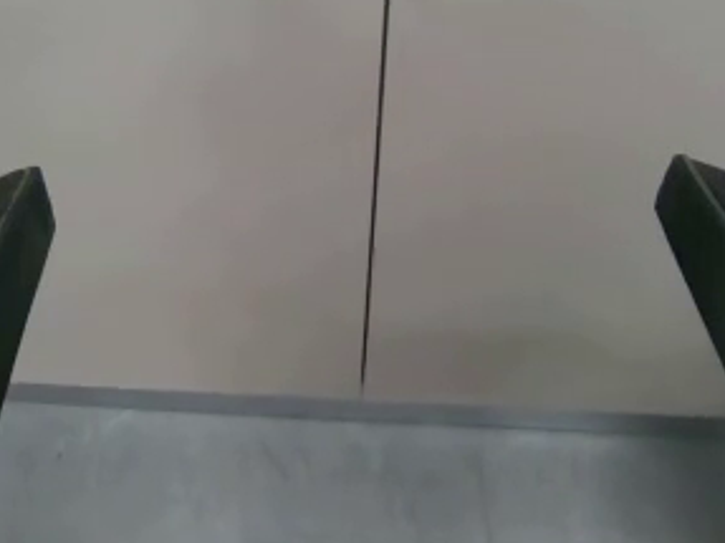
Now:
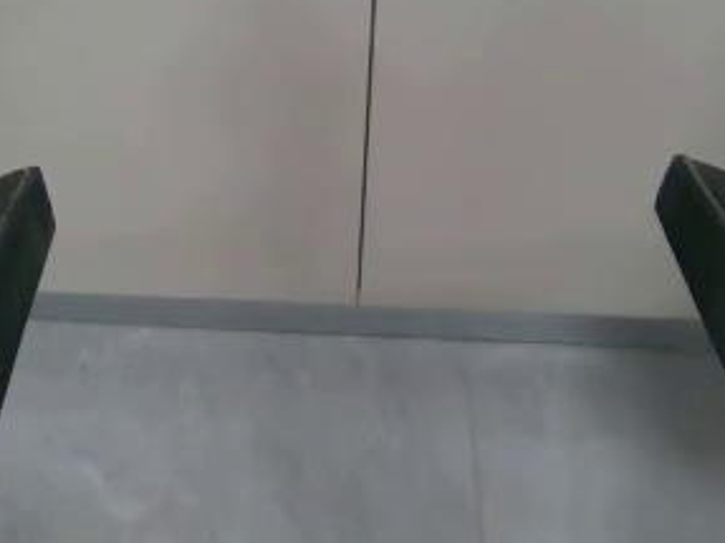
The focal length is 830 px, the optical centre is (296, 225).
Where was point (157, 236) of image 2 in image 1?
[135, 331]
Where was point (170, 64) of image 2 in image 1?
[143, 155]
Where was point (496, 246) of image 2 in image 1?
[518, 344]
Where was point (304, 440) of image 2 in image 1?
out of view
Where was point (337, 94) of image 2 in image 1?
[338, 188]
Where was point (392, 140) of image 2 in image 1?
[402, 236]
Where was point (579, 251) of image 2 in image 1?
[613, 350]
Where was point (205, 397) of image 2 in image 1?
[192, 494]
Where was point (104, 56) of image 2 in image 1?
[66, 147]
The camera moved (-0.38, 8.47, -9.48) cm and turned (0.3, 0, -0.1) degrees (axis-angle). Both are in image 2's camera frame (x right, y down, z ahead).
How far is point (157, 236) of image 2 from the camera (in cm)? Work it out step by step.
Same point in image 1: (135, 331)
Lens distortion: small
Without the rotation = (135, 331) rotated by (-0.3, 0, 0.1) degrees = (135, 335)
Parallax in y = 335 - 236 = 99 px
Pixels from centre = 335 - 225 = 110 px
Depth = (focal length * move down - pixels from centre * move ahead) / parallax = (830 * 8.47 - 110 * (-9.48)) / 99 = (7030.1 - (-1042.8)) / 99 = 8072.9 / 99 = 81.5 cm
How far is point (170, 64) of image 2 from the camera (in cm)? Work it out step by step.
Same point in image 1: (143, 155)
Lens distortion: small
Without the rotation = (143, 155) rotated by (-0.3, 0, 0.1) degrees = (143, 159)
Parallax in y = 159 - 64 = 95 px
Pixels from centre = 159 - 225 = -66 px
Depth = (focal length * move down - pixels from centre * move ahead) / parallax = (830 * 8.47 - (-66) * (-9.48)) / 95 = (7030.1 - 625.68) / 95 = 6404.42 / 95 = 67.4 cm
